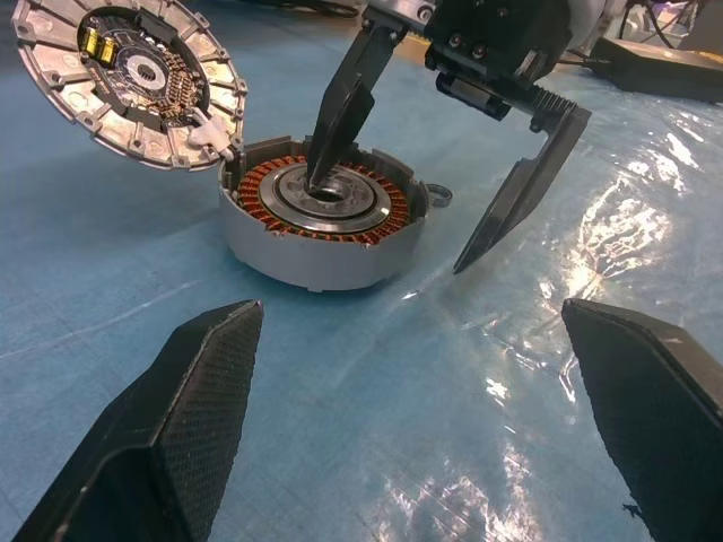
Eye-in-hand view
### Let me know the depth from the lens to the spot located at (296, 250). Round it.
17 cm

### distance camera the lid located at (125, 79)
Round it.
17 cm

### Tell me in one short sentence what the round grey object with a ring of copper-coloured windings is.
It looks like an opened electric motor with its coils exposed.

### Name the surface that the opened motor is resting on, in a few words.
A shiny blue surface

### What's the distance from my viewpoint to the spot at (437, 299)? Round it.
20 cm

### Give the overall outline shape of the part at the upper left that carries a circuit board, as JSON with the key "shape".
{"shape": "round"}

